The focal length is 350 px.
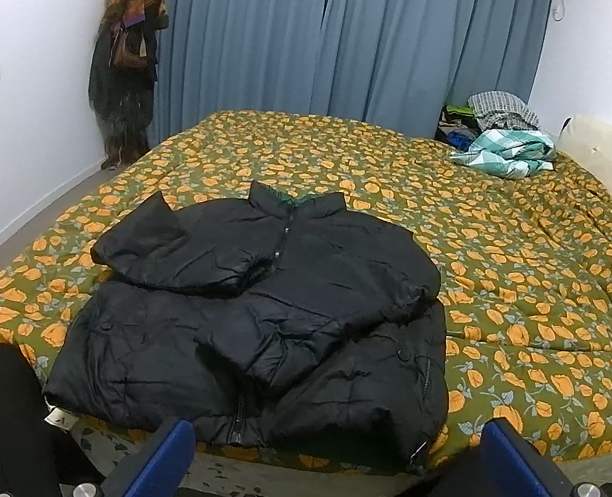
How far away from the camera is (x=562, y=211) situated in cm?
104.9

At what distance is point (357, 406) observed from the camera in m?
0.26

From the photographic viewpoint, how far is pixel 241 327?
0.34 meters

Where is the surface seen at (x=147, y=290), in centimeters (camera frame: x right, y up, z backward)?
(-22.9, -5.1, -45.9)

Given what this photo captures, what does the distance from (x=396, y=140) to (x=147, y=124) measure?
2.05m

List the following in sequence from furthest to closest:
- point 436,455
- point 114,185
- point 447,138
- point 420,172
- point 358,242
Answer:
point 447,138, point 420,172, point 114,185, point 358,242, point 436,455

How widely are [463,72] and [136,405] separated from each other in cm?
299.4

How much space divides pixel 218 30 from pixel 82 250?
103.08 inches

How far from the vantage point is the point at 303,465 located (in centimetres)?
32.7

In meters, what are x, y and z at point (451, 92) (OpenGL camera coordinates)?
(1.136, 1.333, -2.461)

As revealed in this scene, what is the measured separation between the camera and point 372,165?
49.96 inches

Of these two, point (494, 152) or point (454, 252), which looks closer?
point (454, 252)

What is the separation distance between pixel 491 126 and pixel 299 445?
2.69m

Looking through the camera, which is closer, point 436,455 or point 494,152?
point 436,455

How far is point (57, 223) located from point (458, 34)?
285.1cm

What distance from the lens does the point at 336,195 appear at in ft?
2.64

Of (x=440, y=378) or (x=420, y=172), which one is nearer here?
(x=440, y=378)

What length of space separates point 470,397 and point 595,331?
435 millimetres

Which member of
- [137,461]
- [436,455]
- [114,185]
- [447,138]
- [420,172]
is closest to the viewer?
[137,461]

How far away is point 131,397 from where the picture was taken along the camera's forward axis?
0.30 metres

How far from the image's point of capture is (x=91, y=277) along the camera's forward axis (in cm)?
52.9

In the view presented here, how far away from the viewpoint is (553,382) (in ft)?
1.33

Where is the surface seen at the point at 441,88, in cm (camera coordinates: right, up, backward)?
(100.0, 128.6, -234.9)
